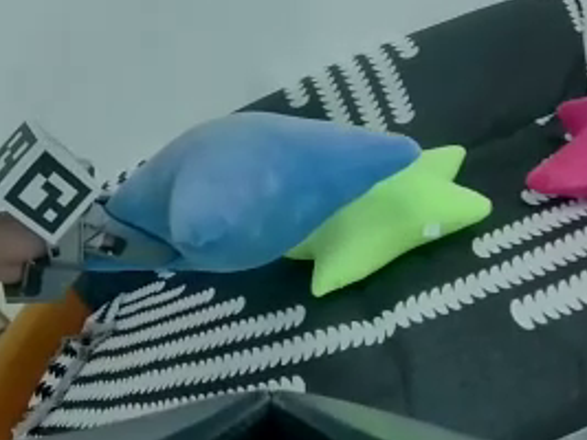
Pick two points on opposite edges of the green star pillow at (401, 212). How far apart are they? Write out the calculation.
Physical span ≈ 24.0 cm
Endpoints: (309, 261), (455, 185)
Apparent span = √((455 − 309)² + (261 − 185)²) = 165 px
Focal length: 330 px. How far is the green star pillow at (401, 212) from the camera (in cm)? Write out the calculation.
Depth = focal length × physical span / apparent span = 330 × 24.0 / 165 = 48.0 cm
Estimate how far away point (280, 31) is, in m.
0.70
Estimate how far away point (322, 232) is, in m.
0.52
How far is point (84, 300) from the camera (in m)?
0.85
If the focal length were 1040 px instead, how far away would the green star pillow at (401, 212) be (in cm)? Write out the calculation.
Depth = focal length × physical span / apparent span = 1040 × 24.0 / 165 = 151.3 cm
